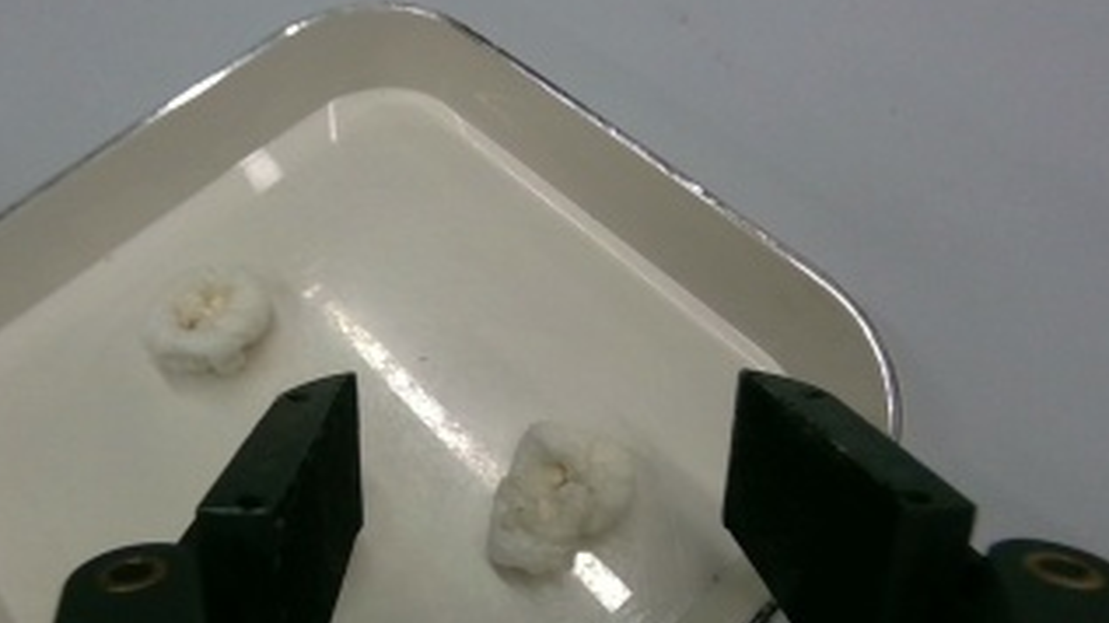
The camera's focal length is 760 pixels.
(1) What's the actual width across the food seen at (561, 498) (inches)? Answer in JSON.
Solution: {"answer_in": 0.8}
